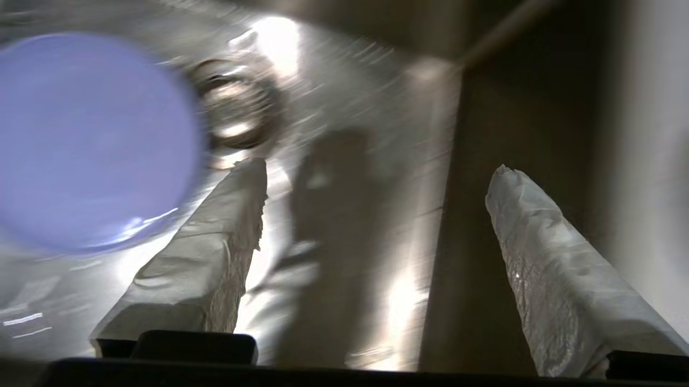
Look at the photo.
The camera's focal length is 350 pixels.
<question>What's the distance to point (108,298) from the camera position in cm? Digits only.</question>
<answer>36.2</answer>
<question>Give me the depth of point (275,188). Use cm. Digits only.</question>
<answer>39.8</answer>
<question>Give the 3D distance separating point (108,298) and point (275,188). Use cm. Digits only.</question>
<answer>20.8</answer>
